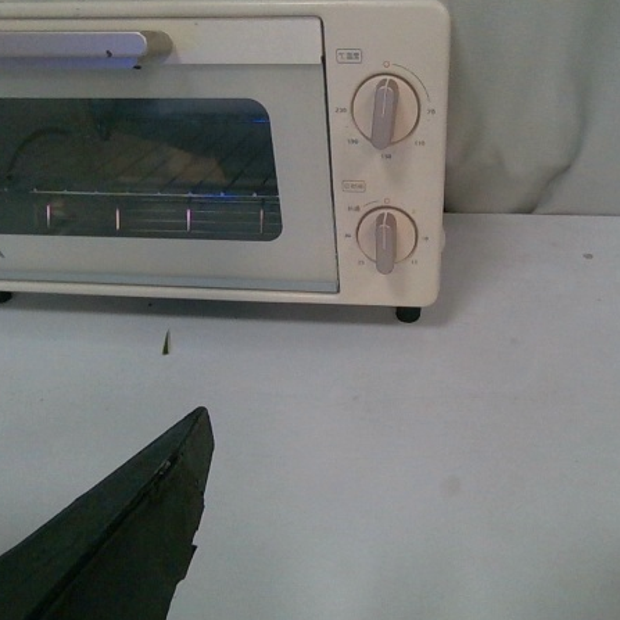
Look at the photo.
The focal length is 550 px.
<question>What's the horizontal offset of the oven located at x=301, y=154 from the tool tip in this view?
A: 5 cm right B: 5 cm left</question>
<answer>B</answer>
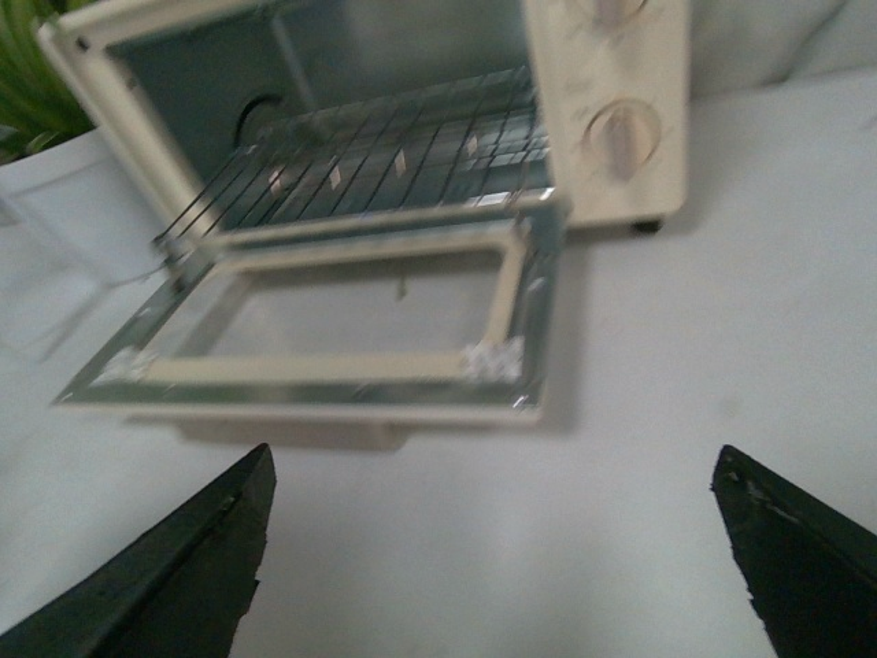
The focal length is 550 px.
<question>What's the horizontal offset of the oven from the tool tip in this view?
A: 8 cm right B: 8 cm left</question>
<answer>A</answer>
